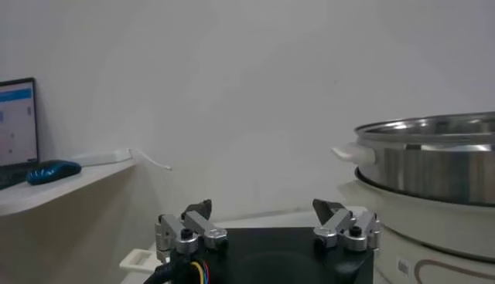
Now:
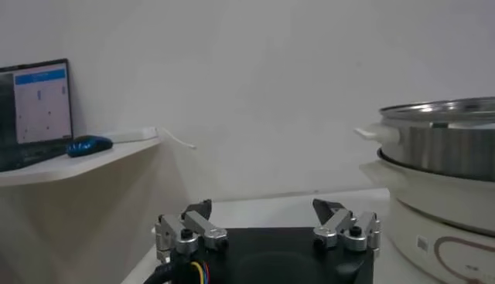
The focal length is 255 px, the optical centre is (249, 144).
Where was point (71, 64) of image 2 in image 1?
[38, 83]
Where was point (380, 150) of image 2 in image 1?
[358, 169]
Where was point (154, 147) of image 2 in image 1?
[128, 169]
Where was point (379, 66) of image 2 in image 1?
[354, 85]
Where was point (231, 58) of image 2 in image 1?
[208, 77]
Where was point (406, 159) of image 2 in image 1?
[382, 180]
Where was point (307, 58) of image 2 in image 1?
[284, 77]
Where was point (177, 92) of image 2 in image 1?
[152, 112]
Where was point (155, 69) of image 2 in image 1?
[130, 89]
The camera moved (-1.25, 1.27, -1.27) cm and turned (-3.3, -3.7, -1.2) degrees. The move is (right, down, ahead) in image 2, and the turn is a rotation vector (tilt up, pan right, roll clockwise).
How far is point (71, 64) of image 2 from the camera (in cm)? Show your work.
Same point in image 1: (38, 83)
Lens distortion: small
With the camera's turn undone = (38, 83) rotated by (3.3, 3.7, 1.2) degrees = (63, 67)
Shift in x = 63 − 71 = -8 px, too small to triangulate
Estimated depth ≈ 70.2 cm
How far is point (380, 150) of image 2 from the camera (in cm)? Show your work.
Same point in image 1: (358, 169)
Lens distortion: small
With the camera's turn undone = (358, 169) rotated by (3.3, 3.7, 1.2) degrees = (377, 157)
Shift in y = 157 − 150 = 7 px, too small to triangulate
Estimated depth ≈ 40.5 cm
